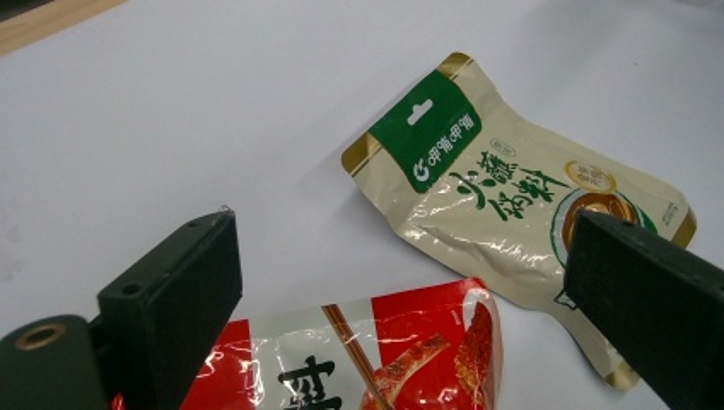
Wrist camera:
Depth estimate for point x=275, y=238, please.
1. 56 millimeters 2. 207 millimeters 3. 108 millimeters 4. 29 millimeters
2
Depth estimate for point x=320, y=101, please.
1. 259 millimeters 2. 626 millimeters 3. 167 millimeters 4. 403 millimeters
1
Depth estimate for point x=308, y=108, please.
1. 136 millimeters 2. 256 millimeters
2
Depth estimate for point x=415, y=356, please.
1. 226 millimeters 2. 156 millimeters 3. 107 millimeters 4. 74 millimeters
2
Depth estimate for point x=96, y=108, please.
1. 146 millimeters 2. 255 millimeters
2
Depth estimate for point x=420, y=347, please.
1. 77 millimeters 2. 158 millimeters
2
